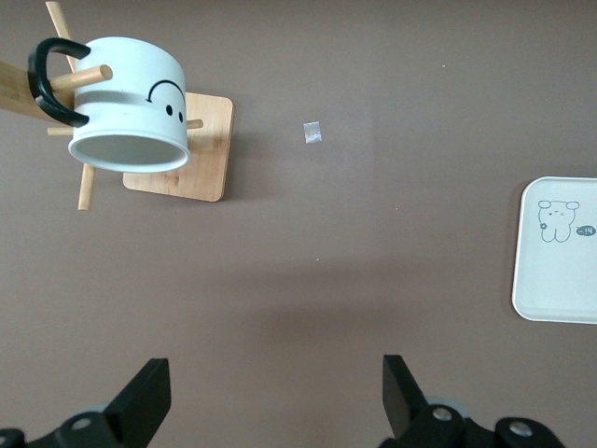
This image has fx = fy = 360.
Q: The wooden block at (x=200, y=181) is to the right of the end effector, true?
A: no
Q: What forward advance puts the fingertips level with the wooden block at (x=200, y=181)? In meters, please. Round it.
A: 0.41 m ahead.
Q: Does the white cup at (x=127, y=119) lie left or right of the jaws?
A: Left, that's it.
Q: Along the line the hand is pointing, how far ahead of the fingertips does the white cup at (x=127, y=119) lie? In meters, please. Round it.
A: About 0.12 m, forward only.
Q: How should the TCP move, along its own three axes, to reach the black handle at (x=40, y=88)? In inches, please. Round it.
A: Shift 7 in to the left, 6 in up and 4 in forward.
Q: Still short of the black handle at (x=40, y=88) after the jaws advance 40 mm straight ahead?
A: yes
